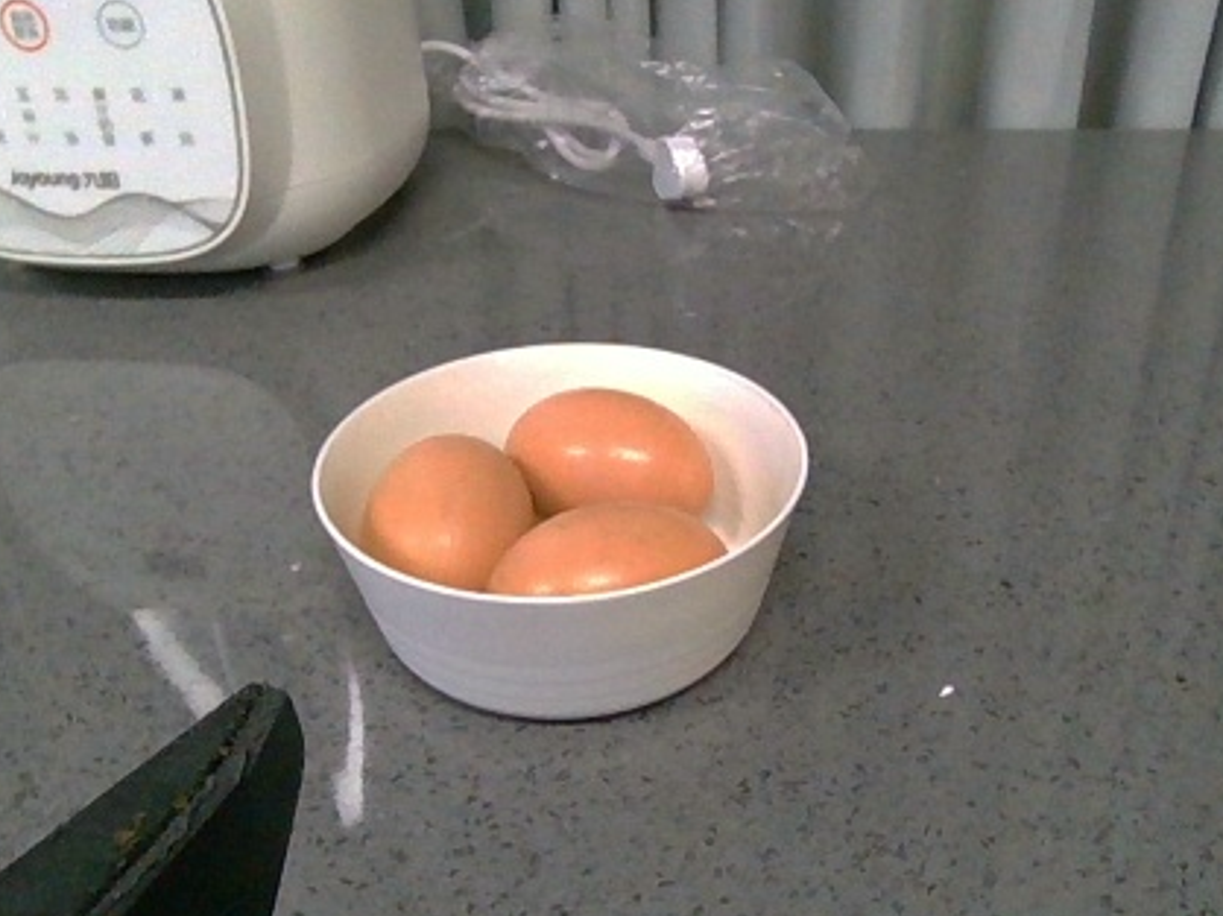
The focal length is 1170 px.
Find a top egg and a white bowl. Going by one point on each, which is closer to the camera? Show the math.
Top egg: pixel (586, 443), depth ~ 29.9 cm
White bowl: pixel (601, 654), depth ~ 24.5 cm
Compare the depths: 24.5 < 29.9
Closer to the camera: white bowl
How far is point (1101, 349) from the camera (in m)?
0.435
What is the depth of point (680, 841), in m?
0.237
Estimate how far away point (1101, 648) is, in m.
0.288
